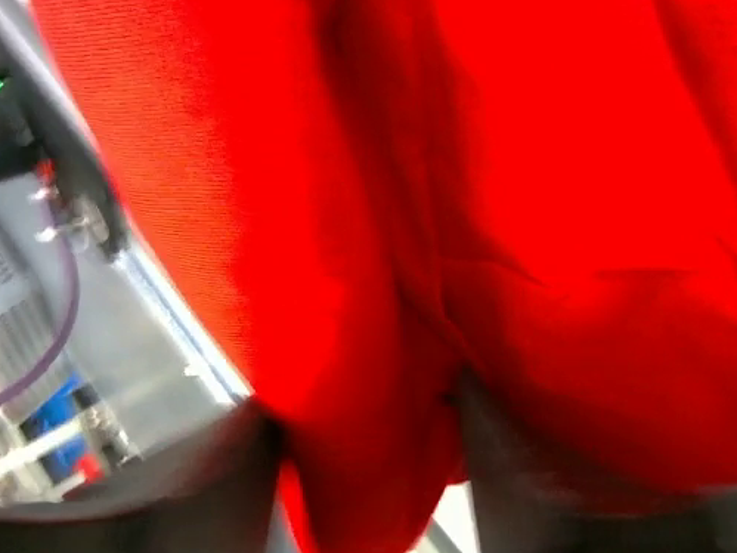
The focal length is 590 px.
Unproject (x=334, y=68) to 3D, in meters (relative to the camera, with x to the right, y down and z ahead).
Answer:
(-0.006, -0.037, 0.105)

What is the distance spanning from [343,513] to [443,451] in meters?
0.027

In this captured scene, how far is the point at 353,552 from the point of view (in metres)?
0.126

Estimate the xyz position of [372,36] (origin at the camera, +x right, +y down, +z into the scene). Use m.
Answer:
(0.001, -0.043, 0.107)

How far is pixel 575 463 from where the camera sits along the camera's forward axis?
83mm

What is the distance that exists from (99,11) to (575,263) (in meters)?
0.085

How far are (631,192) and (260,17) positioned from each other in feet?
0.210

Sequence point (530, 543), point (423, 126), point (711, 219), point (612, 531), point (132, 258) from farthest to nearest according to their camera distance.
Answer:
point (132, 258), point (423, 126), point (711, 219), point (530, 543), point (612, 531)

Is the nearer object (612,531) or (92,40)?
(612,531)

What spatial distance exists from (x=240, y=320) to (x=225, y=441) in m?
0.021

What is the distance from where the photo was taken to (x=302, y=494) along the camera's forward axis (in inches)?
4.81

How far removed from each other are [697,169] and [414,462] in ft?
0.262

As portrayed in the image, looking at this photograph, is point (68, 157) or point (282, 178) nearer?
point (282, 178)

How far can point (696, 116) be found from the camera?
84 mm

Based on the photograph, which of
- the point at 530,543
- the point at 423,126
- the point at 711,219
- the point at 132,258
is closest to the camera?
the point at 530,543

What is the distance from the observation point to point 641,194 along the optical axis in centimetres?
9.3

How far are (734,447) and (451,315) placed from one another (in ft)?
0.186

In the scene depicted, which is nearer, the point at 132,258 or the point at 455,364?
the point at 455,364

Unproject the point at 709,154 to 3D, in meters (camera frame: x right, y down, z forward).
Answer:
(0.051, -0.018, 0.085)

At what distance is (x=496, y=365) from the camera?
0.388 feet

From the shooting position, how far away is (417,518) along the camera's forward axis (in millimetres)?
130

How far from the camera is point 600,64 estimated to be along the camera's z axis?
0.089 m

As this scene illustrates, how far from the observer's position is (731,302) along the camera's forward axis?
0.296 ft
